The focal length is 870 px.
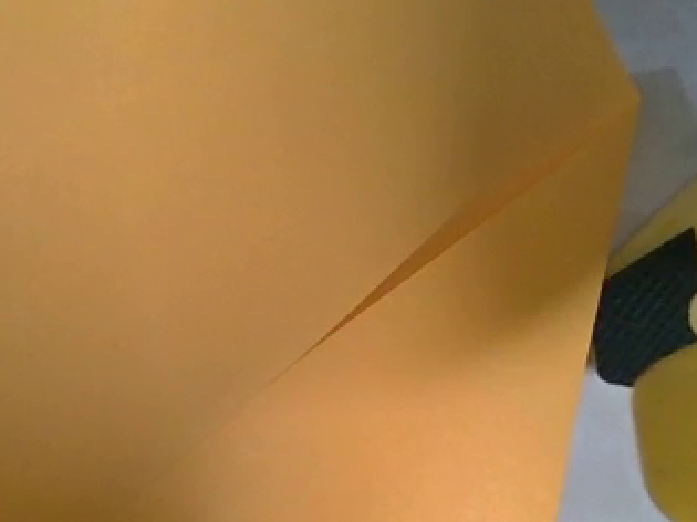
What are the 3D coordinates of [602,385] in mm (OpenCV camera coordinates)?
(36, 18, 129)

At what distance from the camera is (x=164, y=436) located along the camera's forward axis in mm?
89

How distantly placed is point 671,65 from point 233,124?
0.07m

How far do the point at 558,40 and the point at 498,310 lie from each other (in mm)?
36

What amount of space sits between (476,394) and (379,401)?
0.01m

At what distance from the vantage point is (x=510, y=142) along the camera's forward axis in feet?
0.38

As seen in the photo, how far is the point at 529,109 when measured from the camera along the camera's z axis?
11.9 cm

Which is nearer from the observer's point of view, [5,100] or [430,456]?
[5,100]

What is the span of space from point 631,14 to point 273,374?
7.4cm

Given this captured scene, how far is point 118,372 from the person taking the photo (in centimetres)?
8.6

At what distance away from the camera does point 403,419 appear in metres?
0.11

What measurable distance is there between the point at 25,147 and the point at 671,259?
83 mm

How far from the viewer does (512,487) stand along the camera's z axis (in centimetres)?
11.8

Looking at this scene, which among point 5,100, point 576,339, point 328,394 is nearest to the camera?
point 5,100

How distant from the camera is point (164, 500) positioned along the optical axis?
89 millimetres

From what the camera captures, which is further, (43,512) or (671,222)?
(671,222)

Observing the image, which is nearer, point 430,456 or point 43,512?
point 43,512

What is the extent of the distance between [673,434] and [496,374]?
3.4 cm

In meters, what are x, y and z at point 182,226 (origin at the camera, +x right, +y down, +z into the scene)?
(-0.017, -0.004, 0.090)

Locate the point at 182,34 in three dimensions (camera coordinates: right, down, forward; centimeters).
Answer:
(-1.7, -2.3, 9.0)

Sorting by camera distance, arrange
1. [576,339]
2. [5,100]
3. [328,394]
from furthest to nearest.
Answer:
[576,339], [328,394], [5,100]

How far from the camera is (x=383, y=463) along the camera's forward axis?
10.5cm

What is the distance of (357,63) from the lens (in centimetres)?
10.3
